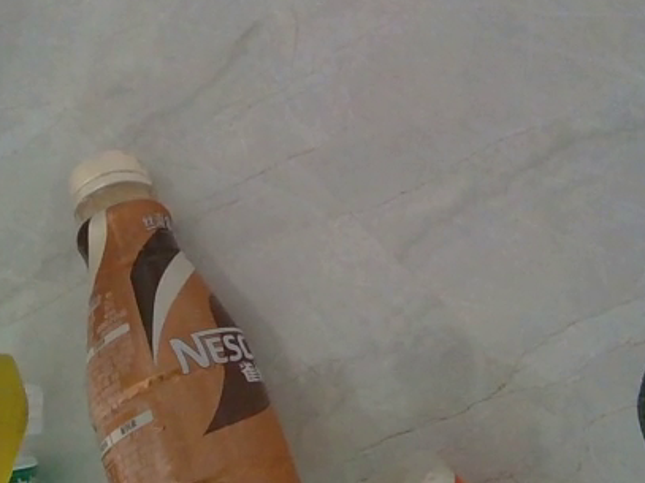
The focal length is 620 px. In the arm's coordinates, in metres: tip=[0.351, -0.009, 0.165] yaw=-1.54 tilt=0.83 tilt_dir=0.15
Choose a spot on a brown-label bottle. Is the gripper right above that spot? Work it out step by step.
Brown-label bottle: at (194, 447)
Going straight down, the gripper lands at: (387, 383)
Offset right in the image ≈ -0.055 m
Offset up in the image ≈ -0.018 m
Image right, in the arm's axes = (cos(yaw), sin(yaw)) = (cos(-1.54), sin(-1.54)) = (0.031, -1.000)
Image up, in the arm's axes = (-sin(yaw), cos(yaw)) = (1.000, 0.031)
Move = offset right × image right + offset up × image up = -0.055 × (0.031, -1.000) + (-0.018) × (1.000, 0.031) = (-0.020, 0.054) m
New position = tip + move = (0.351, -0.009) + (-0.020, 0.054) = (0.331, 0.045) m
Distance to move = √((-0.020)² + 0.054²) = 0.058 m
Lined up (within 0.02 m)? 0.058 ≥ 0.02, so no
